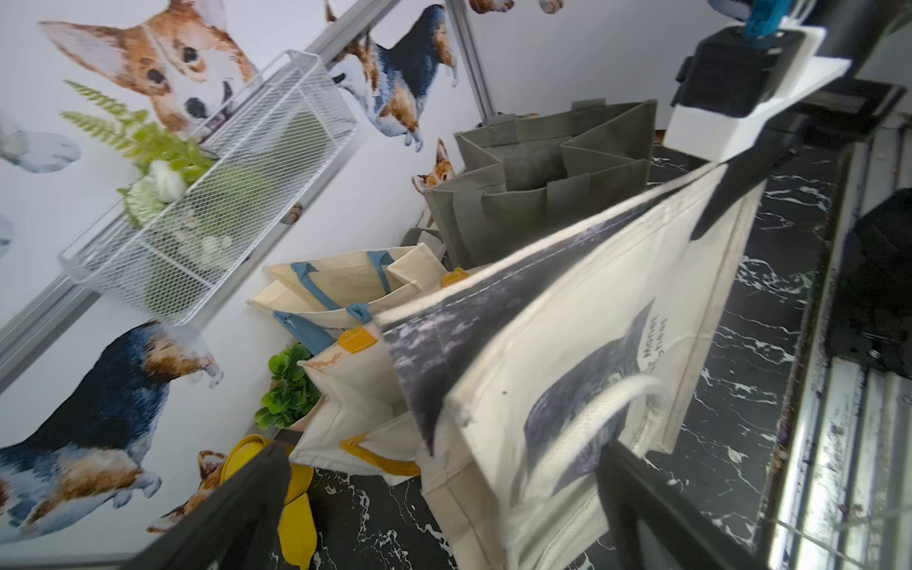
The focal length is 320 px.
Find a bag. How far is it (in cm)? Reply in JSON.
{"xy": [587, 151], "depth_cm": 35.0}
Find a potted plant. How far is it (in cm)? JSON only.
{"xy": [289, 400], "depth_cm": 51.0}
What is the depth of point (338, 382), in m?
0.436
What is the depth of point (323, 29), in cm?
56.5
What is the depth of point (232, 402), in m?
0.606
